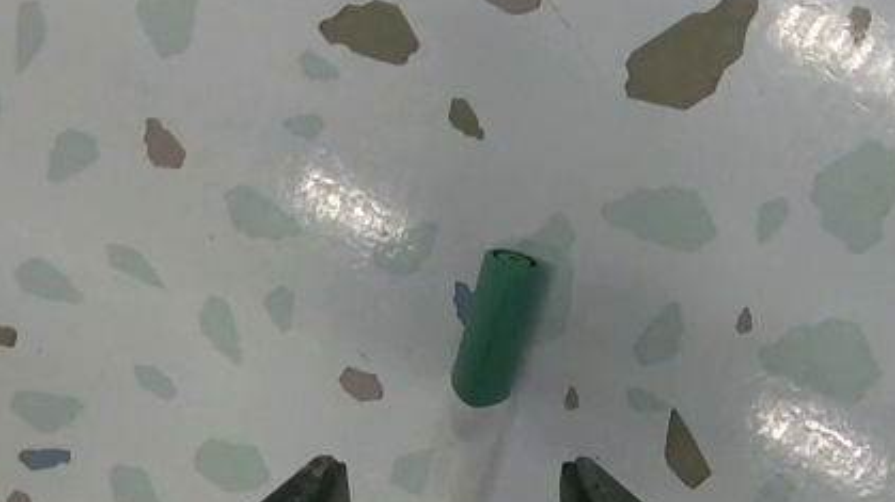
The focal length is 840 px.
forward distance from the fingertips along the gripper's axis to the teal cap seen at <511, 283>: 36 mm
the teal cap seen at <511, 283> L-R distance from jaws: 12 mm to the right
